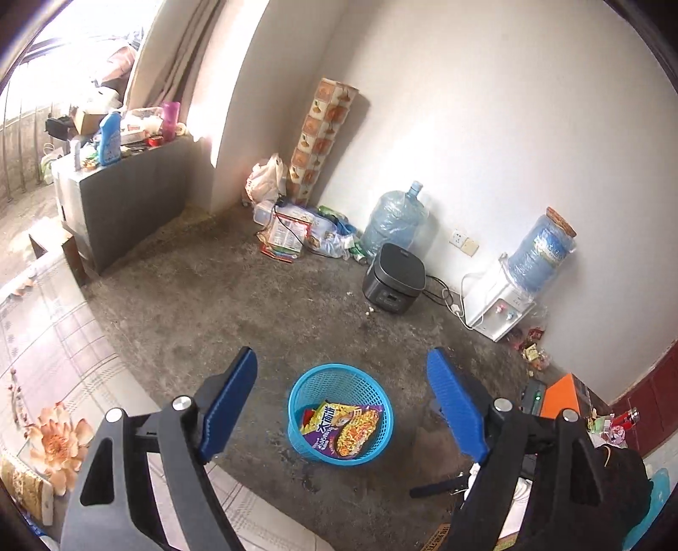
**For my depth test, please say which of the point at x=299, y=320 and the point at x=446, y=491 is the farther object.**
the point at x=299, y=320

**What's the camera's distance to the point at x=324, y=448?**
It's about 529 mm away.

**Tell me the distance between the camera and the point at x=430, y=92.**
It's 964 mm away.

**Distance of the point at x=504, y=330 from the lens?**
The depth is 1231 mm.

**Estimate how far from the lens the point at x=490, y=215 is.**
Maybe 1179 mm.

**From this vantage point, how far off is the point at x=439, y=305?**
Roughly 1324 mm from the viewpoint.

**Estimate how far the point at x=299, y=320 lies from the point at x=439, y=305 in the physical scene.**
It's about 793 mm.

